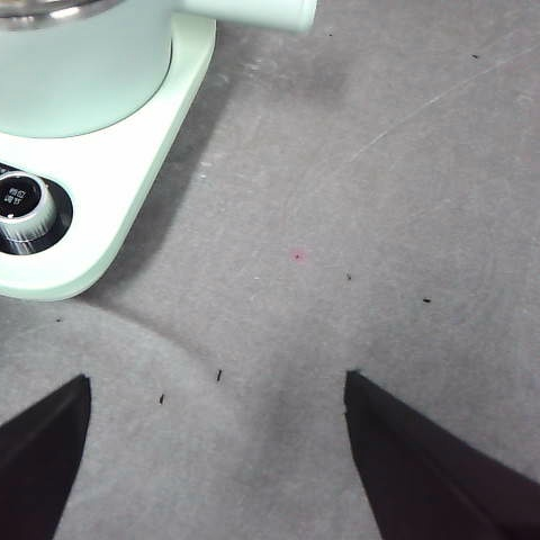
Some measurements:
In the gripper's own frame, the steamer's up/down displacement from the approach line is 73 millimetres up.
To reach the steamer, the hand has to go left.
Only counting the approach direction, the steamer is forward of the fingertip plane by 174 millimetres.
